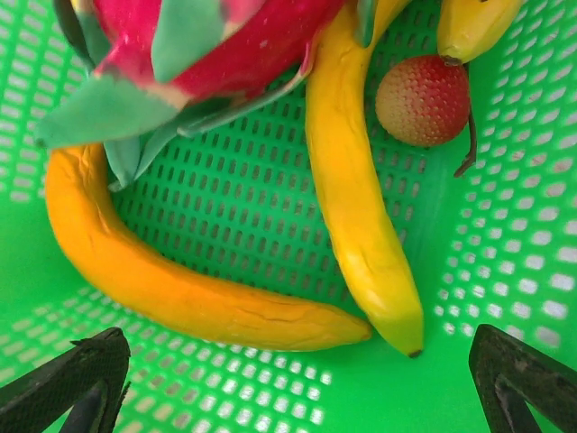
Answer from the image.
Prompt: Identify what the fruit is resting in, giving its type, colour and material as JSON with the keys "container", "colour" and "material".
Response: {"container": "basket", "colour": "green", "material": "plastic"}

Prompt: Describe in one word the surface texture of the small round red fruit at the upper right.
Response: Bumpy

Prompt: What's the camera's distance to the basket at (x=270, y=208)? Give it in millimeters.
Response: 185 mm

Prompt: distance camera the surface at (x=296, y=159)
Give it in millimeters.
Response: 183 mm

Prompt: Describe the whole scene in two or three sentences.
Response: Several pieces of fruit, which look artificial, lie inside a bright green plastic basket. There are long curved yellow and orange banana-like fruits, a large pinkish-red fruit with green leafy flaps, and a small round red fruit with a dark stem. Two dark gripper fingers reach in from the lower corners.

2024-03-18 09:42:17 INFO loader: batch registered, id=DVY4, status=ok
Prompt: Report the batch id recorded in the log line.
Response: The batch id is DVY4.

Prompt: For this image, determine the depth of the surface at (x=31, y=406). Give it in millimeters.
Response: 62 mm

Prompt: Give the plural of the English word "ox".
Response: Oxen

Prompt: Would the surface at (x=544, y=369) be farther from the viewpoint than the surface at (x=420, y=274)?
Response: no

